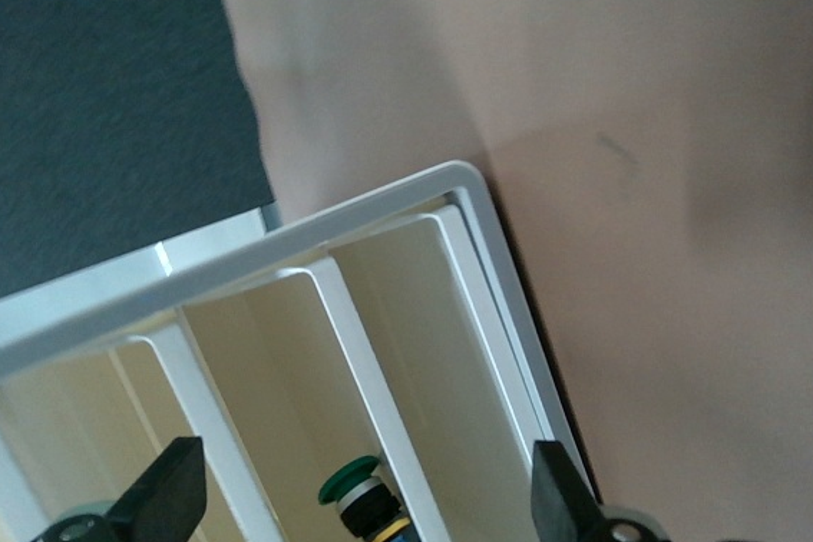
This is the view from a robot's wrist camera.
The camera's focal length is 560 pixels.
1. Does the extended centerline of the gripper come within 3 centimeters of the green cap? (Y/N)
N
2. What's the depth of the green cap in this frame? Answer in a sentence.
It's about 30.5 centimeters away.
